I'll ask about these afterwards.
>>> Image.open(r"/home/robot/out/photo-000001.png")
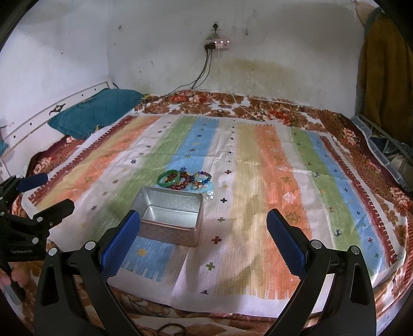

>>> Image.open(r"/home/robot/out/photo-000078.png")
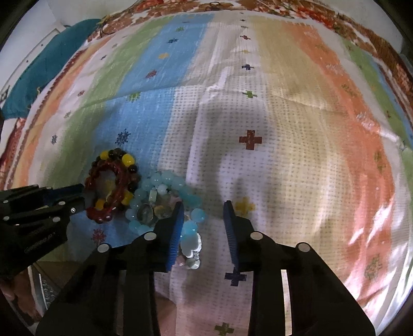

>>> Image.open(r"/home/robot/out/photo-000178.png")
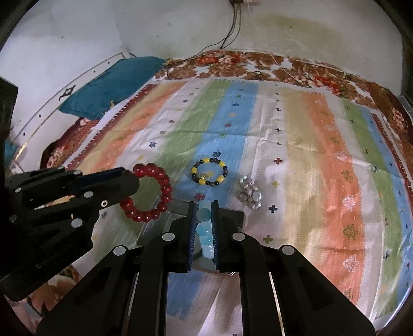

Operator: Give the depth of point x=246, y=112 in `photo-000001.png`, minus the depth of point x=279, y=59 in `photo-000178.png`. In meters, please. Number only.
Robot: 0.248
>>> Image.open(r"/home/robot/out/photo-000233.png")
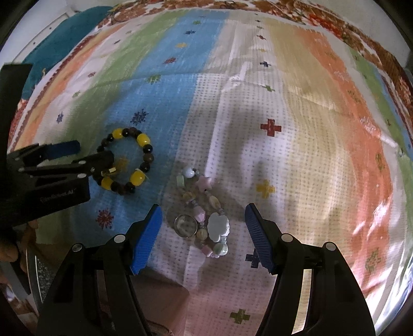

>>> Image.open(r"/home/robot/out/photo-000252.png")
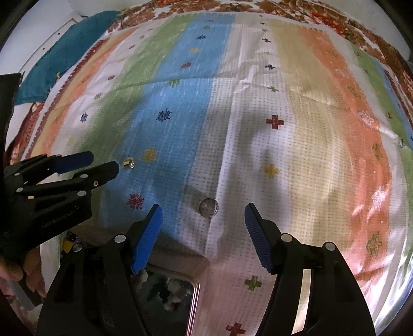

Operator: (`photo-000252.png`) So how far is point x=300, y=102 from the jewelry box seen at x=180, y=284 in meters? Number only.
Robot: 0.255
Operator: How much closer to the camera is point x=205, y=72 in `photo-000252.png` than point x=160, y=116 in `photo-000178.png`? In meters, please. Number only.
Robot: 0.308
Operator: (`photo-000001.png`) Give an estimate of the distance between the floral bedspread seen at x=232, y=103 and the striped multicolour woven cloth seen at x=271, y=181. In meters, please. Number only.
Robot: 0.703
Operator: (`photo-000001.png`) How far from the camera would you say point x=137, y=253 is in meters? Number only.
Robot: 0.266
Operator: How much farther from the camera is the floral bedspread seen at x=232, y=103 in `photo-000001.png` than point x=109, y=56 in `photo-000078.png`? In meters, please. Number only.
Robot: 0.719
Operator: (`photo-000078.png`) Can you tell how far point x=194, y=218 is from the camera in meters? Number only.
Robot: 0.119
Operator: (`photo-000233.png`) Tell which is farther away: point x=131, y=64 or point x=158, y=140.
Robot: point x=131, y=64
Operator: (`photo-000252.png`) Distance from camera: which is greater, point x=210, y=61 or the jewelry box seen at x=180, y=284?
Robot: point x=210, y=61
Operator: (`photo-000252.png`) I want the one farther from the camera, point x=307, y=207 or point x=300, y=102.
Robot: point x=300, y=102
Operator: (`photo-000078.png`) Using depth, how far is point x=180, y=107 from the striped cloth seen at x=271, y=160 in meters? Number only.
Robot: 0.110
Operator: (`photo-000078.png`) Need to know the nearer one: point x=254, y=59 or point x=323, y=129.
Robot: point x=323, y=129
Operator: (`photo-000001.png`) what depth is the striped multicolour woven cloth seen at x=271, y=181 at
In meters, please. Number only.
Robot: 0.454
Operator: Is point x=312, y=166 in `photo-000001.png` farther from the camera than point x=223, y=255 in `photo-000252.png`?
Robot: Yep.
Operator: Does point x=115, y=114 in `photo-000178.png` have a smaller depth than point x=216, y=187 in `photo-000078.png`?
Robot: Nope.
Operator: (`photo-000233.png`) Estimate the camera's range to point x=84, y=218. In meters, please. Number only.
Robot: 0.128
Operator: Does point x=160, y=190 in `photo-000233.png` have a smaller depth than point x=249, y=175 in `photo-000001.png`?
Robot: Yep.
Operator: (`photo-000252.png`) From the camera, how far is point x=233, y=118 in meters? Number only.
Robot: 0.180
